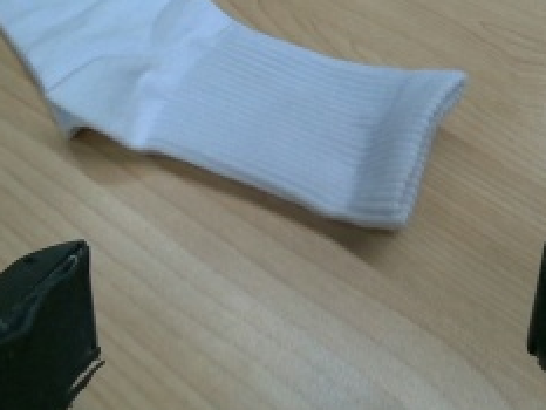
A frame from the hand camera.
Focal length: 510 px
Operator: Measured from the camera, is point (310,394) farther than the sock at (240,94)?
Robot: no
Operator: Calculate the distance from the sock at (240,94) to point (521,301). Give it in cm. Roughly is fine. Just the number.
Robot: 13
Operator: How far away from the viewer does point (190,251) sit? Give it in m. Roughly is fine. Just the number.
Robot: 0.18
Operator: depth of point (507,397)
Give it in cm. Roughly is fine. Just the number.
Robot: 15
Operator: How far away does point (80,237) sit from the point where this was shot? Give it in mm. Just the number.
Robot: 181
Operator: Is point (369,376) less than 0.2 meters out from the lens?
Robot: yes
